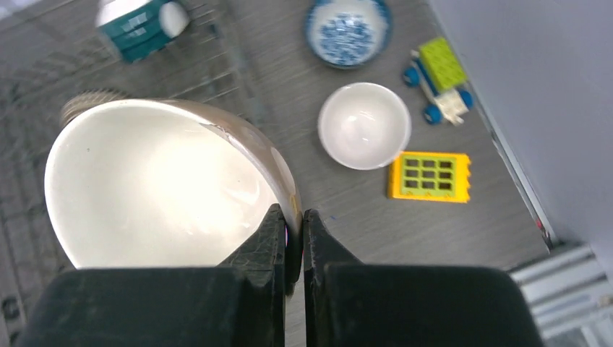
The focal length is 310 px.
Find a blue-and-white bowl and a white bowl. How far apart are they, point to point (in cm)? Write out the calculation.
Blue-and-white bowl: at (348, 30), depth ≈ 46.6 cm
White bowl: at (364, 118), depth ≈ 42.3 cm
Difference in the image plane ≈ 14.1 cm
Depth difference = 46.6 - 42.3 = 4.3 cm
Total distance = √(difference in the image plane² + depth difference²) = √(14.1² + 4.3²) = 14.7 cm
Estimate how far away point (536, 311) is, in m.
0.413
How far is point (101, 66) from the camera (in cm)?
50.6
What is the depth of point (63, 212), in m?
0.140
